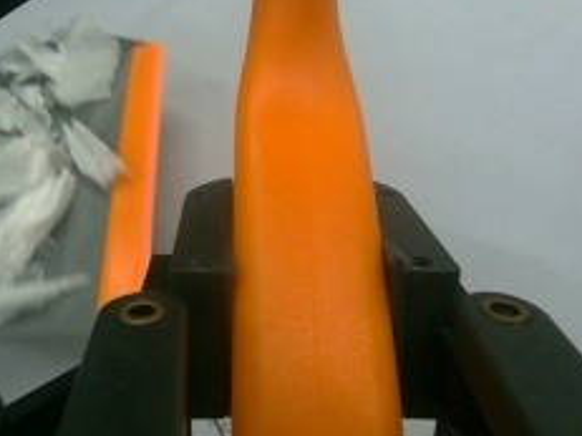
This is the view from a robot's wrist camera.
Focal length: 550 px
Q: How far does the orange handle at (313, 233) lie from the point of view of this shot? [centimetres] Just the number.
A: 8.4
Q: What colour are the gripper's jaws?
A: The gripper's jaws are black.
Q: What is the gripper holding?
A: It is holding a smooth orange object that looks like a handle.
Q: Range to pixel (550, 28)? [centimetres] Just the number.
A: 29.9
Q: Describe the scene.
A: A black gripper holds a smooth orange, handle-like object in the middle of the view. To the left, crumpled white pieces that look like torn paper or tissue lie on a flat grey surface with an orange edge. The background is a plain, pale surface.
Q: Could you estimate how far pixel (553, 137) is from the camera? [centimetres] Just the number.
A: 25.3
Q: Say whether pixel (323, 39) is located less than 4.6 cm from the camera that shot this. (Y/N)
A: N
